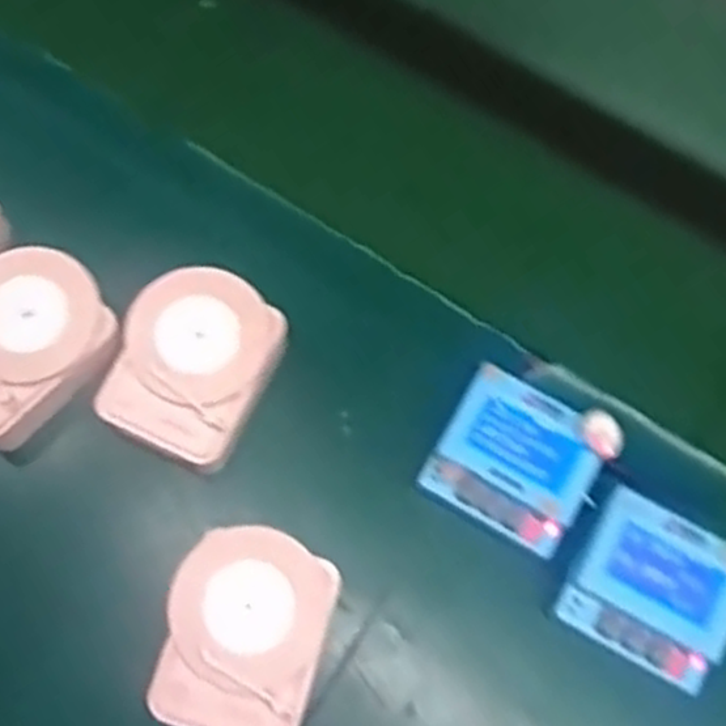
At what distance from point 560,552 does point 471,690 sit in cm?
11.2

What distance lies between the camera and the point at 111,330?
684 mm

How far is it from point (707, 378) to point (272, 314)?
1.439 ft

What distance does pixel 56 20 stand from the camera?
1.369 metres

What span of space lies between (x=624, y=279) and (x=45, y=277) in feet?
1.773

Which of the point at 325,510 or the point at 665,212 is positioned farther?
the point at 665,212

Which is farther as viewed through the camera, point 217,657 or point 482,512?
point 482,512

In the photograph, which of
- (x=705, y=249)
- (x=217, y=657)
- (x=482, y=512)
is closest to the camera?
(x=217, y=657)

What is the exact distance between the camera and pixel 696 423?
35.75 inches

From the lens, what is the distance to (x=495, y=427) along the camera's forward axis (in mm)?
681

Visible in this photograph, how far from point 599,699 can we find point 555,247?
1.459 ft

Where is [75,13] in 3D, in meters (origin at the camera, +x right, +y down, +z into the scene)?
(-0.416, -0.505, 1.354)

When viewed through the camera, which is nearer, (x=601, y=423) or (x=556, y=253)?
(x=601, y=423)

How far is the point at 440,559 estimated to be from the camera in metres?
0.680

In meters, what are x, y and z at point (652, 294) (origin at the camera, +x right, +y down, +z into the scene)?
(0.274, -0.065, 0.924)

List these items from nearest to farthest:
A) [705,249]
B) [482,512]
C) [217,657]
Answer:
[217,657] < [482,512] < [705,249]

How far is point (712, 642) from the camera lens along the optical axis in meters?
0.650

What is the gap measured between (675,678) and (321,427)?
294 millimetres

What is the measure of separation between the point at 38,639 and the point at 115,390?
0.598 ft

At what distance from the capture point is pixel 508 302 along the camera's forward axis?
97.6 centimetres

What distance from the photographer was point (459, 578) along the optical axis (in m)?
0.679

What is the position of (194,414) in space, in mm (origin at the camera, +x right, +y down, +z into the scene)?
(-117, 35, 664)

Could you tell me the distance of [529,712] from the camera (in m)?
0.665
